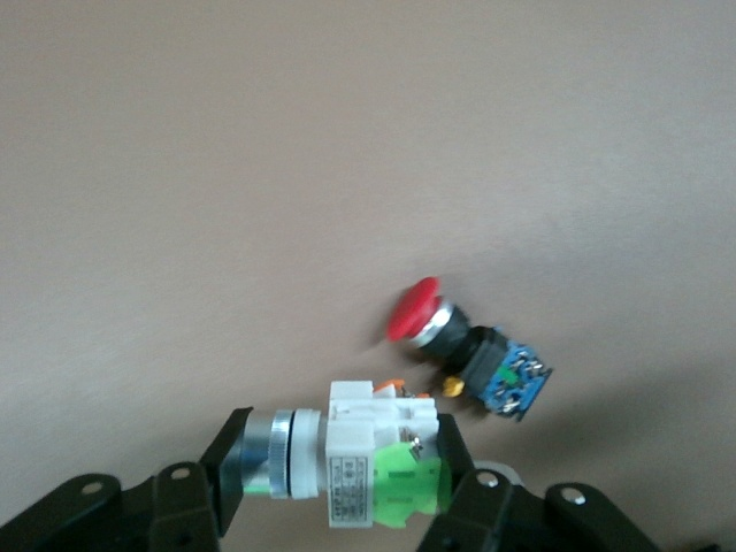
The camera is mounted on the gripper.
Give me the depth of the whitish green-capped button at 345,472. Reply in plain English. Estimated at 12.9 centimetres.
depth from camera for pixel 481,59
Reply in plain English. Roughly 26.3 centimetres from the viewpoint.
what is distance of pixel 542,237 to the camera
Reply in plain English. Maybe 25.5 centimetres.
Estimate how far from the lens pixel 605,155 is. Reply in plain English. It's about 26.5 centimetres away.
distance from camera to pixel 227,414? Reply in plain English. 22.6 centimetres, roughly.
